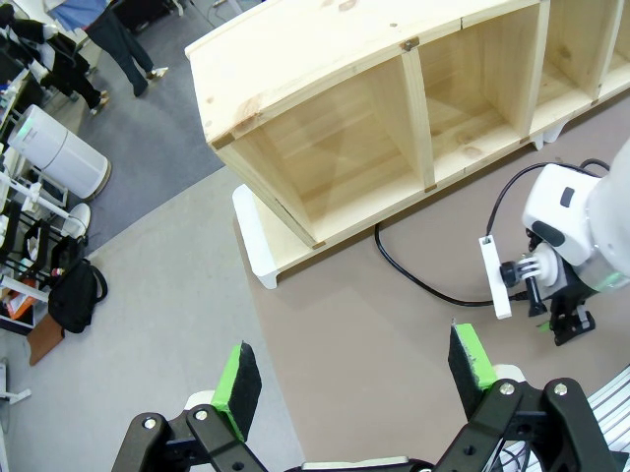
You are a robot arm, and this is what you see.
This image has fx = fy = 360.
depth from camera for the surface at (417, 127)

Around 39.5 cm.

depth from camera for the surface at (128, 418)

Around 154.8 cm.

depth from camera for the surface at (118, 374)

Around 166.5 cm.

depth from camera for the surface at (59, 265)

Around 207.7 cm.

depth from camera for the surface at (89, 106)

Around 285.0 cm.

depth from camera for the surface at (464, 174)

Around 51.2 cm.

